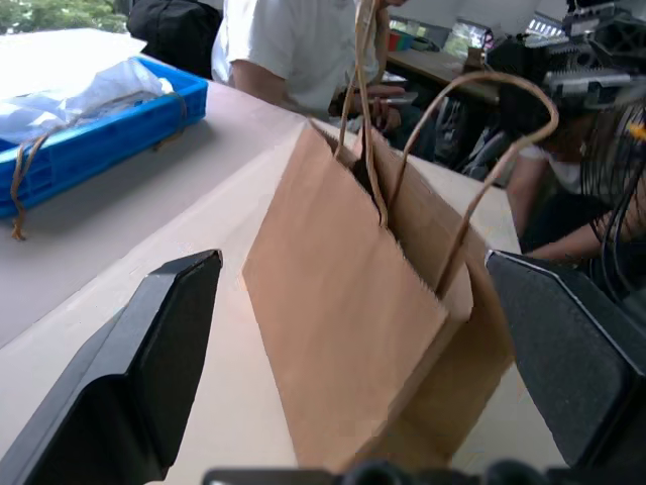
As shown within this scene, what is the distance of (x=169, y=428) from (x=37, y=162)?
36.6 centimetres

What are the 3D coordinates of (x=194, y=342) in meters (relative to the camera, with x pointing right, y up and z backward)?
(-0.027, -0.020, -0.081)

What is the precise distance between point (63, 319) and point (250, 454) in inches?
6.21

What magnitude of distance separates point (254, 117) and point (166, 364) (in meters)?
0.605

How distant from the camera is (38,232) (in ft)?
1.045

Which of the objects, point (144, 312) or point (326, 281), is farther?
point (326, 281)

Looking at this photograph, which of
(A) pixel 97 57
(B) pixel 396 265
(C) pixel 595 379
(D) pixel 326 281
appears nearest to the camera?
(C) pixel 595 379

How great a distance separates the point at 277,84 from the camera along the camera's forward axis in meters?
0.834

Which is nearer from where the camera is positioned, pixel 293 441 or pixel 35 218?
pixel 293 441

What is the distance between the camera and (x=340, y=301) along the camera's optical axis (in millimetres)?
207

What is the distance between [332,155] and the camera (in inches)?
9.26

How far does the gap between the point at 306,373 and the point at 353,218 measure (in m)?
0.095

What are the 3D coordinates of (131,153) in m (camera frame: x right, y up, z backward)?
(-0.219, 0.106, -0.451)

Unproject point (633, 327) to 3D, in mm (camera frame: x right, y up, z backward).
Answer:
(51, -14, -65)

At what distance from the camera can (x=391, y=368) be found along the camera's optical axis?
0.166 metres

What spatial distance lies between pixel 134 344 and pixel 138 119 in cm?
46.9

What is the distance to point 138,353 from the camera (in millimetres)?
61

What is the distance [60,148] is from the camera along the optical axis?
0.363 meters

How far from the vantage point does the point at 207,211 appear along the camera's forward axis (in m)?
0.402

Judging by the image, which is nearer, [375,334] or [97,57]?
[375,334]

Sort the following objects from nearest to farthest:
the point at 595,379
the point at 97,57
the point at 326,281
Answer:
the point at 595,379 < the point at 326,281 < the point at 97,57

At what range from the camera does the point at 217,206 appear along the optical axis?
0.413 metres

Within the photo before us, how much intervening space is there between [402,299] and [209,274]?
0.309ft
